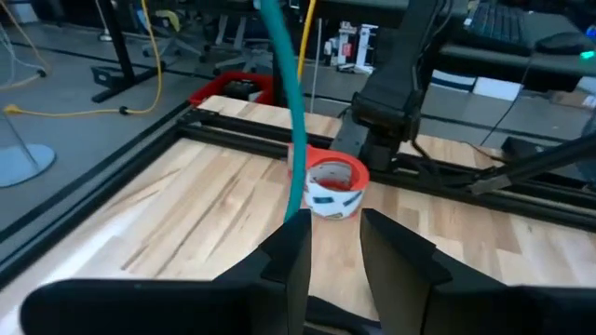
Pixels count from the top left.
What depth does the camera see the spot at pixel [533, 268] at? 0.38 m
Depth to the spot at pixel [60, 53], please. 3.17 m
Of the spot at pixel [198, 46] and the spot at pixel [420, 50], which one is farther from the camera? The spot at pixel [198, 46]
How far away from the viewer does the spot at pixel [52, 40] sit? 3.47 m
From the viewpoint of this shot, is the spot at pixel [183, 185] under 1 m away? Yep
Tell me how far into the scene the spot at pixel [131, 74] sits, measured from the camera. 2.63 m
